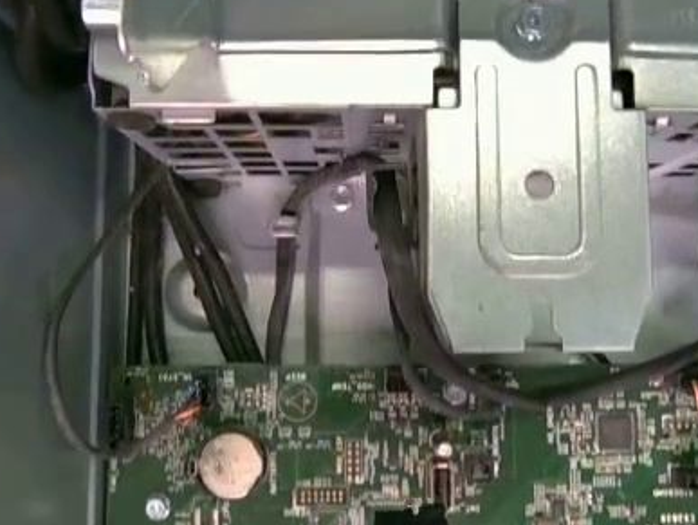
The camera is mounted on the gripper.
checking depth order, the green motherboard located at (610, 453) or the metal drive cage located at (538, 150) nearer the camera?
=> the metal drive cage
checking depth order, the coin battery located at (231, 464) or the spot at pixel (662, 17) nearer the camera?
=> the spot at pixel (662, 17)
checking depth order, the spot at pixel (621, 4) or the spot at pixel (410, 414) nearer the camera?
=> the spot at pixel (621, 4)
the camera and the spot at pixel (83, 368) more than 30 cm apart? Yes or no?
=> no
